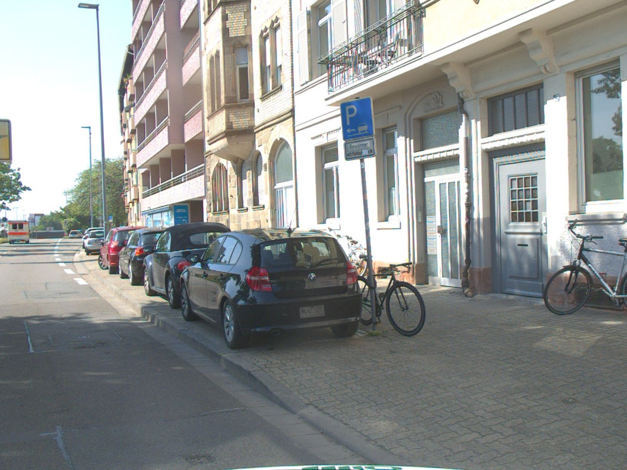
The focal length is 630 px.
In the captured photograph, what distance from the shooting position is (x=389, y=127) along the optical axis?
46.9 ft

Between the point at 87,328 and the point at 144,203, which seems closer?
the point at 87,328

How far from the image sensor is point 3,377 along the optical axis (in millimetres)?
6923

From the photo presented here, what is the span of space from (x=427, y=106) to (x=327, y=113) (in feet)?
13.8

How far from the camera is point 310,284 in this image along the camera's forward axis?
745 cm

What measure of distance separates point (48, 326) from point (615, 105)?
9570 millimetres

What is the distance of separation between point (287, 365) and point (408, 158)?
7.39 metres

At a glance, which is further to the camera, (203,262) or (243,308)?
(203,262)

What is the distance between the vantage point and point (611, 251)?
322 inches

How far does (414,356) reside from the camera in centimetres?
714

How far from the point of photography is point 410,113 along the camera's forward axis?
13.2 m

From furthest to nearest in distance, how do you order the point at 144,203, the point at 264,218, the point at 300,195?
the point at 144,203, the point at 264,218, the point at 300,195

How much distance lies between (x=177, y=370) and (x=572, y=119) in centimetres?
664

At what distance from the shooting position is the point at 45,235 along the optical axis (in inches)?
2988

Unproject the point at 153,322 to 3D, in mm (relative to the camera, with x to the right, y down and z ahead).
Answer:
(-2807, 1477, 11165)

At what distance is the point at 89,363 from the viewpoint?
24.9 feet

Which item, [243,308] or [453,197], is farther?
[453,197]

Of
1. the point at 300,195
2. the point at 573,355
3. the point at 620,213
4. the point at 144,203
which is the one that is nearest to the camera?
the point at 573,355

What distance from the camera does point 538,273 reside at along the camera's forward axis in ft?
34.2

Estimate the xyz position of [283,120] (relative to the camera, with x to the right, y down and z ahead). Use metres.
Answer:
(-0.92, -3.34, 19.28)

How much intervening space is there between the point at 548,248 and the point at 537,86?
8.27 feet

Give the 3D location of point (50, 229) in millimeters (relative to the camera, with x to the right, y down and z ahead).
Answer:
(-31379, -670, 75735)

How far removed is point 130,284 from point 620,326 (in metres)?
12.9
